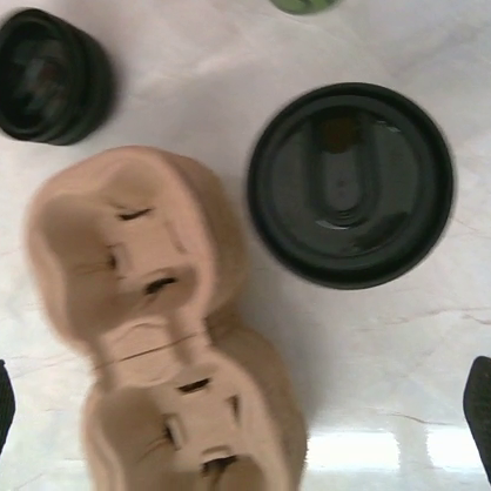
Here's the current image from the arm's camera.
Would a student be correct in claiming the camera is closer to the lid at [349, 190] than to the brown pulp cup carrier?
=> Yes.
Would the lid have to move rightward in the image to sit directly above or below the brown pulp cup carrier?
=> No.
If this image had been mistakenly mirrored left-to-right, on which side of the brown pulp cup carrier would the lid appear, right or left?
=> Left.
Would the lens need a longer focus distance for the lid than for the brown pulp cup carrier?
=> No.
